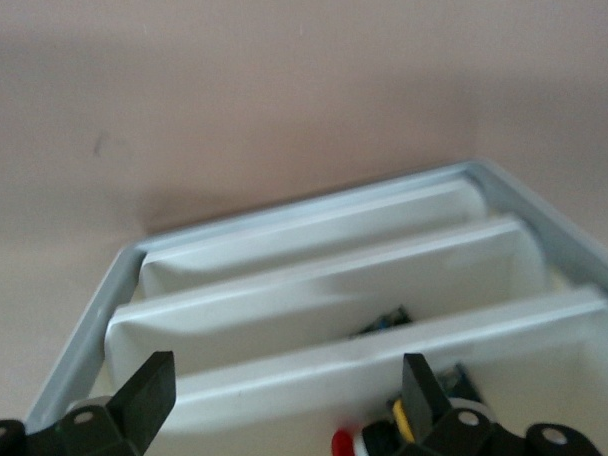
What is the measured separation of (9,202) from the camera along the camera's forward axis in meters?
0.29

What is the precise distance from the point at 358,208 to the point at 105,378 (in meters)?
0.19

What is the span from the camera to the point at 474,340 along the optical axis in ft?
0.55

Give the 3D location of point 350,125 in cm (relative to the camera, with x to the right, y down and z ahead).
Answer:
(3.3, -7.3, 27.4)

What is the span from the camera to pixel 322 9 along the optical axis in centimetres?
23.4

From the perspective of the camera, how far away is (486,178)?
10.53 inches

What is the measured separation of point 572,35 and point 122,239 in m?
0.36

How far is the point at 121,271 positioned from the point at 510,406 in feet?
0.83

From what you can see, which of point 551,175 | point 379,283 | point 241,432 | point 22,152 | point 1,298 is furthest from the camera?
point 1,298

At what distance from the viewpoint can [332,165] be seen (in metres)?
0.29

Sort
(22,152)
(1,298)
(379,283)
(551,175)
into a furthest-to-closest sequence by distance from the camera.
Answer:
1. (1,298)
2. (551,175)
3. (22,152)
4. (379,283)

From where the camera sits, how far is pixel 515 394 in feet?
0.62

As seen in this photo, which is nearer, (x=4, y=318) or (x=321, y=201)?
(x=321, y=201)

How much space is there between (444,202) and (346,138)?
0.281 ft

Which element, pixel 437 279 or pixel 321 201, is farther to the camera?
pixel 321 201

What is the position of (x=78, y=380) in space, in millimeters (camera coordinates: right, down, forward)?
(-116, 79, 201)

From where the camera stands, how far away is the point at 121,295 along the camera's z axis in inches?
10.19

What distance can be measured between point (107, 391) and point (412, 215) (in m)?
0.23

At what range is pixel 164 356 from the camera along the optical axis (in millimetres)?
145

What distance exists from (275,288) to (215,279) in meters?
0.09

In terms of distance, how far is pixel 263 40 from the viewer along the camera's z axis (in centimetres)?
24.2

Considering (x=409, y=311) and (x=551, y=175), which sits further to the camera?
(x=551, y=175)

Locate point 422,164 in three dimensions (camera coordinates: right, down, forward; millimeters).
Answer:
(90, -48, 293)
